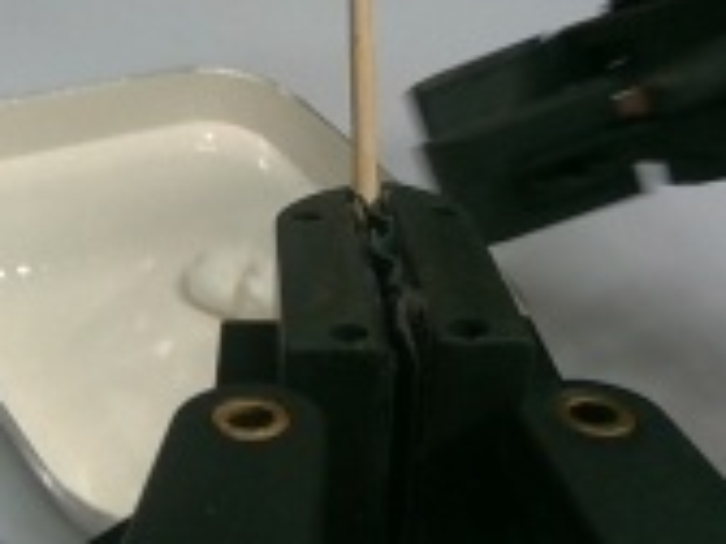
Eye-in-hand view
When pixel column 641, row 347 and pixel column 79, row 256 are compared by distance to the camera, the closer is pixel column 79, row 256.
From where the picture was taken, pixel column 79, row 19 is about 35.5 cm away.
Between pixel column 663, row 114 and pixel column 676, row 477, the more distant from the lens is pixel column 663, row 114.
